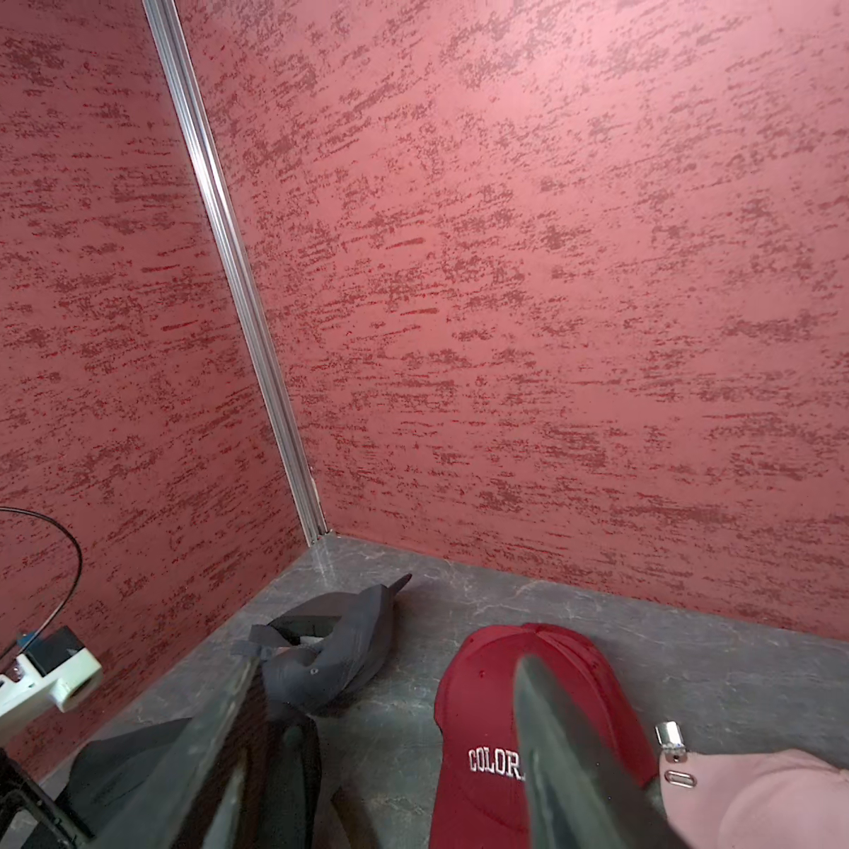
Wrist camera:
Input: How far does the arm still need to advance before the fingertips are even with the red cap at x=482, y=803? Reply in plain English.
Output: 0.159 meters more.
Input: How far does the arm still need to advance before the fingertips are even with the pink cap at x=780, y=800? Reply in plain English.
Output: 0.118 meters more.
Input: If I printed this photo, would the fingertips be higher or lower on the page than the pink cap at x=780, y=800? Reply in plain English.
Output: In the photo, the fingertips appear higher than the pink cap at x=780, y=800.
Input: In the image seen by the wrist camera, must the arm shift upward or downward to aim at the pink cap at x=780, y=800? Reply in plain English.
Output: It's down.
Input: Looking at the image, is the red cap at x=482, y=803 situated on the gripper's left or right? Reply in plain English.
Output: Should be right.
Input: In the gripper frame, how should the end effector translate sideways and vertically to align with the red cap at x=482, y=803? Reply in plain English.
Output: The gripper should go 0.078 meters right and 0.359 meters down.
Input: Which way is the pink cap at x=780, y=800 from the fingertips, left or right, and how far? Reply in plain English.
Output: Something like 0.262 meters right.
